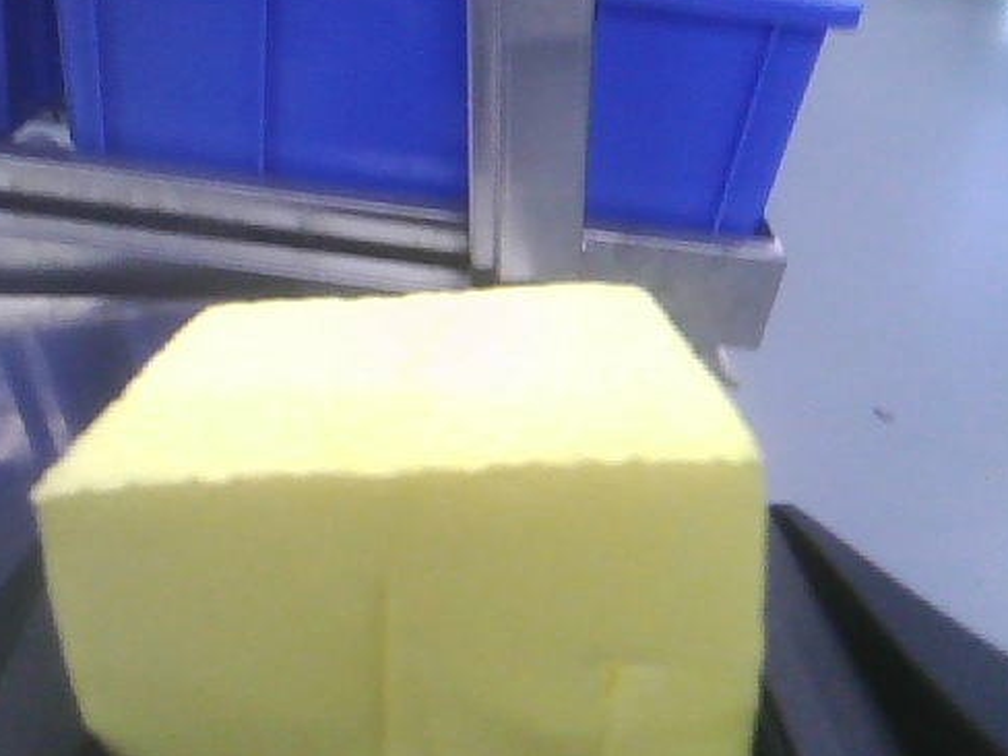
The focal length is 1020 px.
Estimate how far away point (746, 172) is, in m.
0.59
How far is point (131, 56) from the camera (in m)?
0.59
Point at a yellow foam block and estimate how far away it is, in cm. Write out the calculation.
Position in the image: (407, 562)
Endpoints: (46, 557), (763, 557)
Size in the image = 763 - 46 = 717 px
Real size ≈ 5.4 cm
Distance from the camera = focal length · real size / size in the image = 1020 · 5.4 / 717 = 7.7 cm
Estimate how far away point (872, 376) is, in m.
1.74
